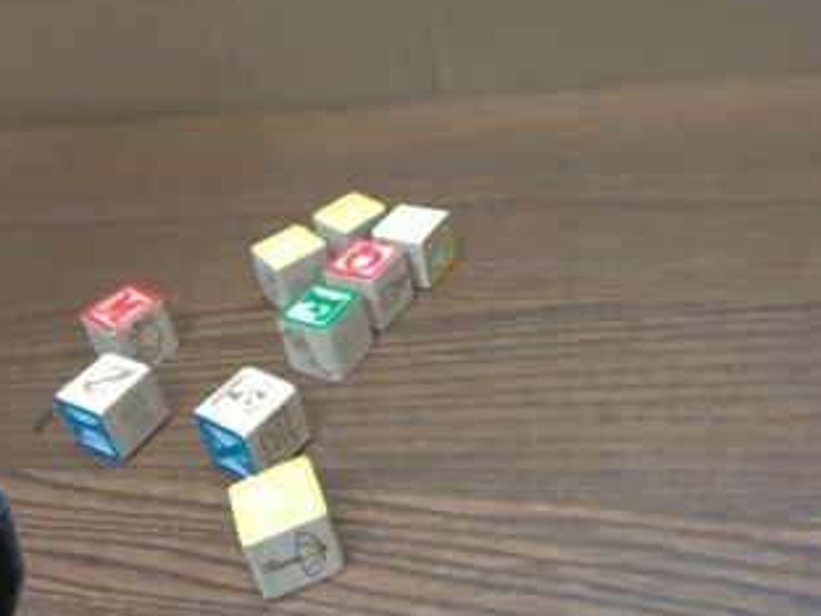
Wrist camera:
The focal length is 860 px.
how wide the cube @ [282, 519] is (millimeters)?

Roughly 29 mm

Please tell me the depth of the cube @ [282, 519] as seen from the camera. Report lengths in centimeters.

Roughly 28.5 cm

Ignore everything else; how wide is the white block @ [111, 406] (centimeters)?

Roughly 4.1 cm

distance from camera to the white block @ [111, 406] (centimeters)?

Roughly 35.3 cm

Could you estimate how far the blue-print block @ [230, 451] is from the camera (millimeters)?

Roughly 337 mm

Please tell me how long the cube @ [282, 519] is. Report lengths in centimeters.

Roughly 4.1 cm

